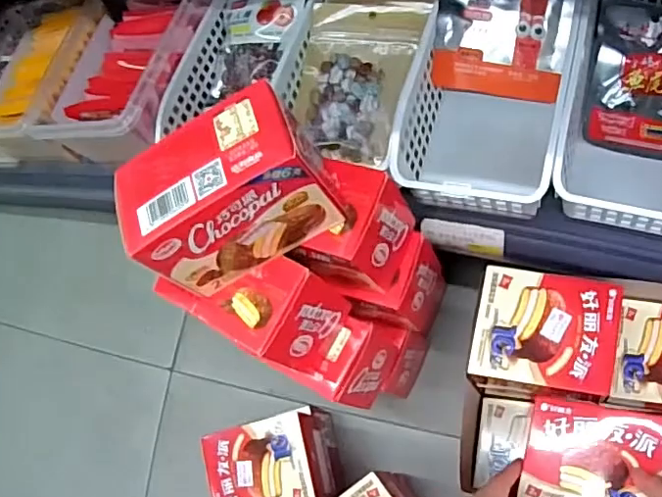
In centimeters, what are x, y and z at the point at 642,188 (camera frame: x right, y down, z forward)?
(24.9, -5.7, 44.6)

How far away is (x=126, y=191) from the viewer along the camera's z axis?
0.358 m

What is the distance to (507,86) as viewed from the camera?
497mm

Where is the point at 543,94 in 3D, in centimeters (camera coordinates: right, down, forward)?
(17.8, -14.0, 49.5)

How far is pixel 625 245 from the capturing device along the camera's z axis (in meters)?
0.443

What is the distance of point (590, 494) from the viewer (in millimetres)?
365

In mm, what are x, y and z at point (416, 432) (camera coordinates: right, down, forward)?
(89, 196, 621)

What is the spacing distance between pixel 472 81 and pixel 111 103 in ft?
1.167

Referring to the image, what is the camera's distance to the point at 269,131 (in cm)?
33.2

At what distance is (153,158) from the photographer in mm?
361

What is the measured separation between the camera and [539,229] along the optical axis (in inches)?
18.72

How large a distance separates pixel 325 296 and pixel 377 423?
0.821 feet

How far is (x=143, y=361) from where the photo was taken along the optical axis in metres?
0.738

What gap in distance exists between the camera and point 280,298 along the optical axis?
15.66 inches

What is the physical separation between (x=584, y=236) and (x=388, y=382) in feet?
0.730
